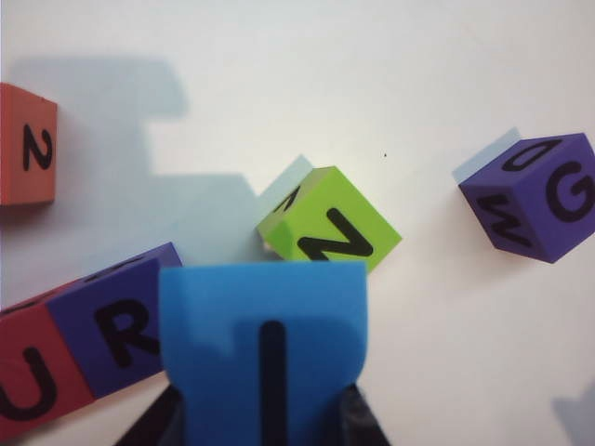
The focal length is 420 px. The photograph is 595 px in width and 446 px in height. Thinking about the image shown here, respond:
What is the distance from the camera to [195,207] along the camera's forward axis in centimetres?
23.9

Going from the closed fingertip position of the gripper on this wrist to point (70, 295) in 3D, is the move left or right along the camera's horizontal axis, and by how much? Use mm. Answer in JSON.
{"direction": "left", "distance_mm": 93}

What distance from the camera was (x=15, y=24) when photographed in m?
0.213

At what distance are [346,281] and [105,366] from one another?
0.142 metres

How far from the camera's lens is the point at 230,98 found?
23.6cm

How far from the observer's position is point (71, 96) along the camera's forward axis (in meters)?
0.221

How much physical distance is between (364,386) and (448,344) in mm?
62

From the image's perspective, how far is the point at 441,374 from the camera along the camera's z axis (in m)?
0.280

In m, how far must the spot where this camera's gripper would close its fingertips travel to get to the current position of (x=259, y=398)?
0.004

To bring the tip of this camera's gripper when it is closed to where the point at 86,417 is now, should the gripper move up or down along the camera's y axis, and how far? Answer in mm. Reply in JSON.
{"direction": "down", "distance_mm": 72}

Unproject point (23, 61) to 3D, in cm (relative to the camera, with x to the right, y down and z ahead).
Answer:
(-14.4, -8.3, 21.5)

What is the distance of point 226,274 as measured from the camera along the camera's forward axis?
100 millimetres

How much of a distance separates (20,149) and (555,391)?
0.354 meters

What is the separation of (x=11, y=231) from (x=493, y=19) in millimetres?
301

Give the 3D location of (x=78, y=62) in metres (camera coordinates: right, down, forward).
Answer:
(-0.118, -0.084, 0.220)

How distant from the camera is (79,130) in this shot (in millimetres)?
224

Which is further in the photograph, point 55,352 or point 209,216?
point 209,216

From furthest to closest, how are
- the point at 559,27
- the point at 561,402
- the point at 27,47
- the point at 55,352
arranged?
1. the point at 561,402
2. the point at 559,27
3. the point at 27,47
4. the point at 55,352

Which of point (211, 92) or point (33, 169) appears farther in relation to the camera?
point (211, 92)

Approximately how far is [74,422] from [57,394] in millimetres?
67

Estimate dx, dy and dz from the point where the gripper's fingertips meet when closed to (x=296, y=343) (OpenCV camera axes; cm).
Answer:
(0.7, -1.0, 0.4)

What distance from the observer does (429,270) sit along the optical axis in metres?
0.270

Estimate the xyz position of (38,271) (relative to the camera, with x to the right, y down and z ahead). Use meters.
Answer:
(-0.143, 0.026, 0.228)

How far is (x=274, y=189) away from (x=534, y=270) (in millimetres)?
182

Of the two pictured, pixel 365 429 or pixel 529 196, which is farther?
pixel 529 196

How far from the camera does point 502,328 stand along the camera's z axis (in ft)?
0.932

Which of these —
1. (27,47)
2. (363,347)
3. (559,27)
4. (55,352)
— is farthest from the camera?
(559,27)
